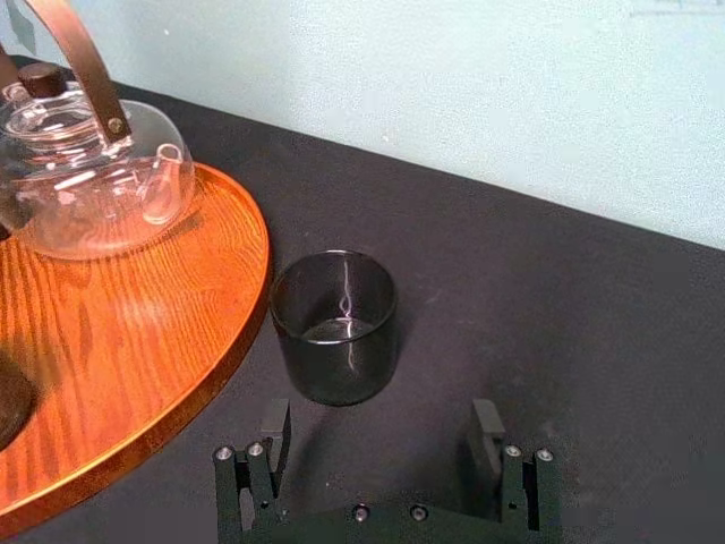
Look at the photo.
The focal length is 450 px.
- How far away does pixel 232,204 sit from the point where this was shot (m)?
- 0.380 meters.
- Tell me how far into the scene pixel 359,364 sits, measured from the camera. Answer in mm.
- 218 millimeters.
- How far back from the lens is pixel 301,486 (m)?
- 0.213 meters.
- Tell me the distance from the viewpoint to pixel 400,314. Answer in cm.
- 28.8 centimeters.
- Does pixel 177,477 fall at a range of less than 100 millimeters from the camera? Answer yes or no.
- No.
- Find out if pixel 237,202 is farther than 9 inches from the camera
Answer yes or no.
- Yes.
